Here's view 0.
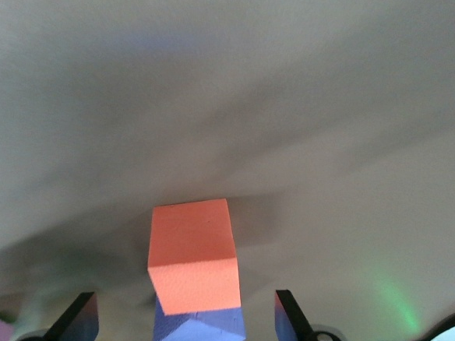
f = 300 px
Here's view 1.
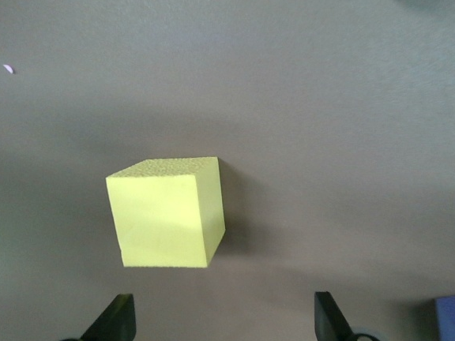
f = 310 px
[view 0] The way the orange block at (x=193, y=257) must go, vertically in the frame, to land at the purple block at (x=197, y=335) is down.
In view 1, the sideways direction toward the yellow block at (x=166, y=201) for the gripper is left.
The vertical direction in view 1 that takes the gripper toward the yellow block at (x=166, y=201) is up.
